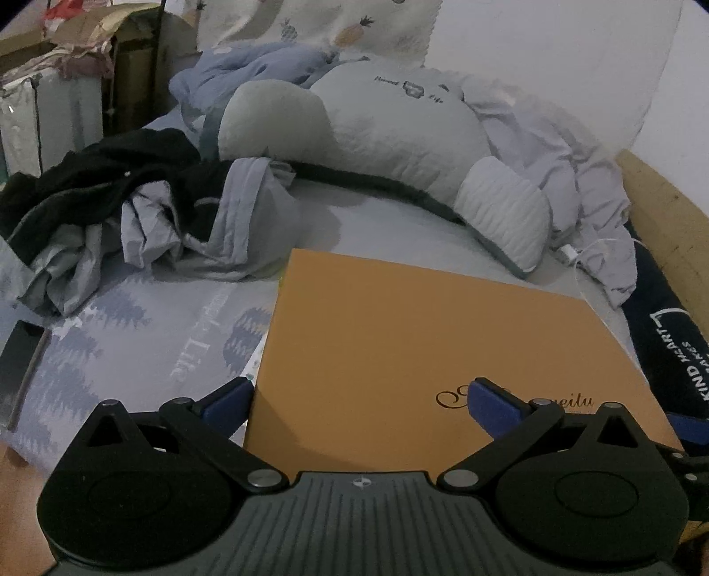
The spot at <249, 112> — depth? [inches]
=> about 17.9 inches
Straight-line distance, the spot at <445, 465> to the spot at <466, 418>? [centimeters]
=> about 2.8 centimeters
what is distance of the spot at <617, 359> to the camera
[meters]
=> about 0.196 meters
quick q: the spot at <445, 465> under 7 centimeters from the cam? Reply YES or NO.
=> NO
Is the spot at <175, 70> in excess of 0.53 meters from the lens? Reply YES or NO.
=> YES
